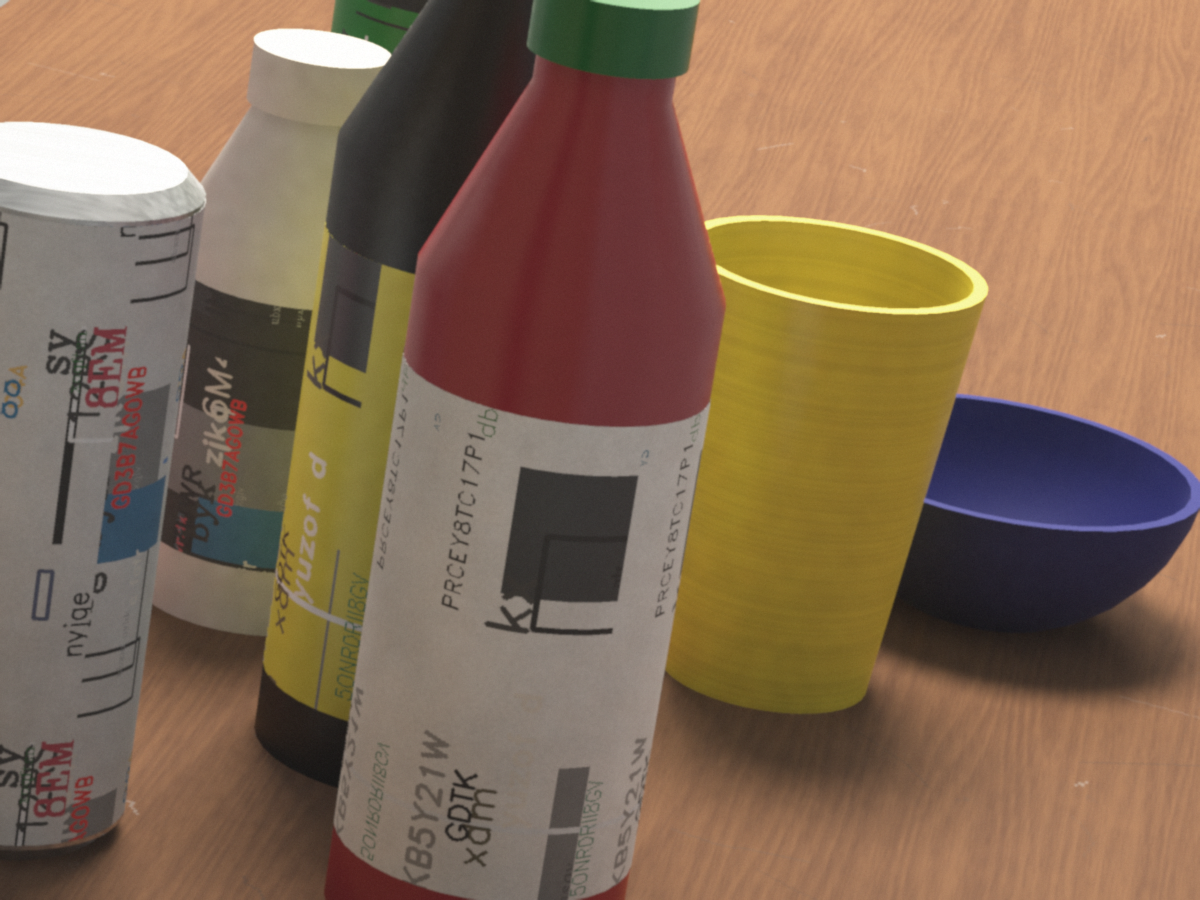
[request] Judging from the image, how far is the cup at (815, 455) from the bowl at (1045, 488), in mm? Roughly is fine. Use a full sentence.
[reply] The distance separating the cup at (815, 455) and the bowl at (1045, 488) is roughly 158 millimeters.
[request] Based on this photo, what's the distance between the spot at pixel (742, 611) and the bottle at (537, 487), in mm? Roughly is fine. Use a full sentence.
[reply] A string stretched from the spot at pixel (742, 611) to the bottle at (537, 487) would measure 181 millimeters.
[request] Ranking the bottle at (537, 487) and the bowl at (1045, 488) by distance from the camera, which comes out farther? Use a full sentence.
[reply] Comparing how far the bottle at (537, 487) and the bowl at (1045, 488) are from the camera, the farther is the bowl.
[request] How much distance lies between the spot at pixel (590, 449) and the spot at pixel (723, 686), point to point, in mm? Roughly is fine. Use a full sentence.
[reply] In the real scene, the spot at pixel (590, 449) and the spot at pixel (723, 686) are separated by 193 millimeters, point to point.
